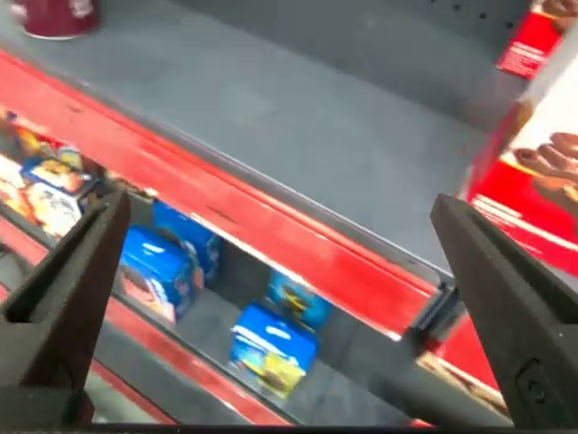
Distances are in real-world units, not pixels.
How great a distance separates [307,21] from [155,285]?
35.7 cm

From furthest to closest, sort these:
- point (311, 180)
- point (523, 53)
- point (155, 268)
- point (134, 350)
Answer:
point (134, 350)
point (155, 268)
point (523, 53)
point (311, 180)

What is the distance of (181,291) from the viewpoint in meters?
0.530

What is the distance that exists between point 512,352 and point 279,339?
38.0 cm

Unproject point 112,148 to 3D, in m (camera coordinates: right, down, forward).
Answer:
(-0.119, -0.046, 0.255)

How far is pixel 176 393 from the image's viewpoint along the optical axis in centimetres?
60.4

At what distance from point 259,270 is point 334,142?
0.408 meters

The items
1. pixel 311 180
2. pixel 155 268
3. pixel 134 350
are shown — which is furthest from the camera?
pixel 134 350

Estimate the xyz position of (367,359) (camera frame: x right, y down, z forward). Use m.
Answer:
(0.113, 0.207, 0.582)

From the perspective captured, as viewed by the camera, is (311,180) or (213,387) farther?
(213,387)

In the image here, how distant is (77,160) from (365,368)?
50.9cm

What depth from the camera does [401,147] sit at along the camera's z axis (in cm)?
26.1

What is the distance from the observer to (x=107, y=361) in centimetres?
64.8

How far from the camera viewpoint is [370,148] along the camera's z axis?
0.840 feet

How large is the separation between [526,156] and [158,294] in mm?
454

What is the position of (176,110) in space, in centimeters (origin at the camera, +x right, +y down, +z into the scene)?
(-7.4, -6.9, 25.2)

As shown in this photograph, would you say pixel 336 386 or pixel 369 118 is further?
pixel 336 386

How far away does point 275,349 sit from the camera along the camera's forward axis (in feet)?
1.449

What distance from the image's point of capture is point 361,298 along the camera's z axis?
0.712ft

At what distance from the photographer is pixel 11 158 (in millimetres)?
622

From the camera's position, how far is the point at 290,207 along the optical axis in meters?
0.219

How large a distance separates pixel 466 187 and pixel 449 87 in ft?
0.404

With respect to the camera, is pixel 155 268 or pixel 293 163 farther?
pixel 155 268
